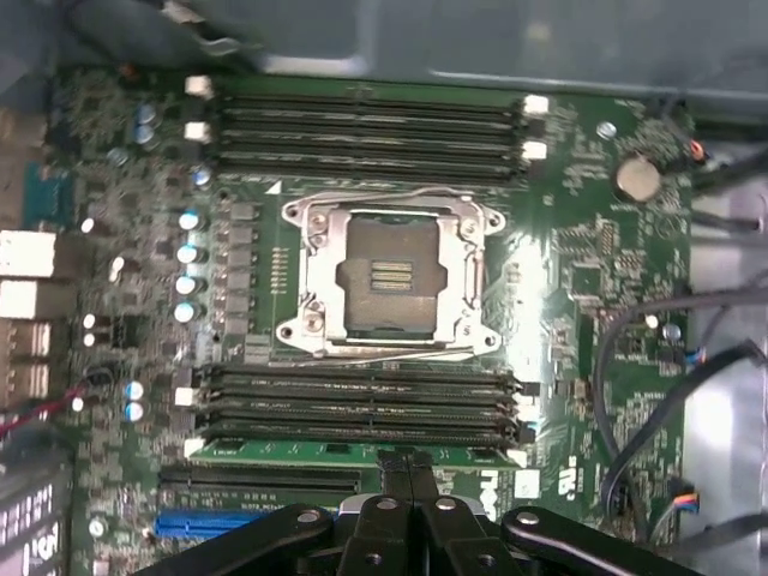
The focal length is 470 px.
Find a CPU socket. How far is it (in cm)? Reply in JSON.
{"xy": [390, 276], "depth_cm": 21.9}
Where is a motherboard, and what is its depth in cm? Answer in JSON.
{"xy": [331, 273], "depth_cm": 21.3}
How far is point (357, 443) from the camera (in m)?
0.22
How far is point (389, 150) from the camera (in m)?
0.22
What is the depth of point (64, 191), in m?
0.22
